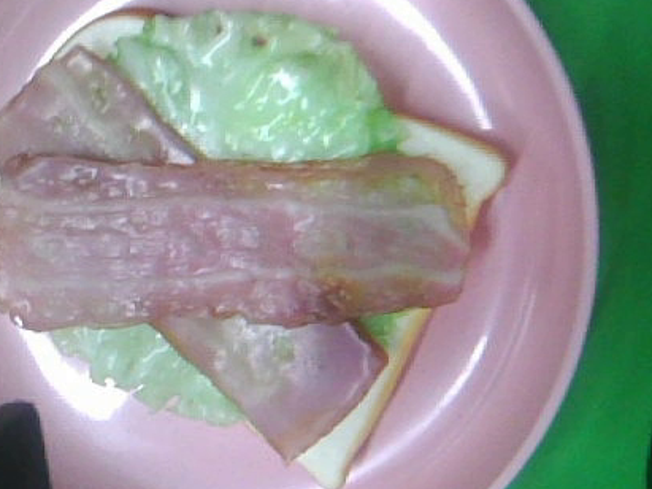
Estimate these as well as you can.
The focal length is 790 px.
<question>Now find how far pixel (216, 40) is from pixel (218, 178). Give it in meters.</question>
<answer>About 0.037 m.</answer>
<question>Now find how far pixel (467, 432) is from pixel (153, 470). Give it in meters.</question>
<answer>About 0.100 m.</answer>
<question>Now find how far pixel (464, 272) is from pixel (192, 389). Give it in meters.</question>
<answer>About 0.085 m.</answer>
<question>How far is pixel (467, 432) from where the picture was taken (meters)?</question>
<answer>That's 0.236 m.</answer>
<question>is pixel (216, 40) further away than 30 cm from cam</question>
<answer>no</answer>
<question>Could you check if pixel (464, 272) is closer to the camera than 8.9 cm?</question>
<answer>no</answer>
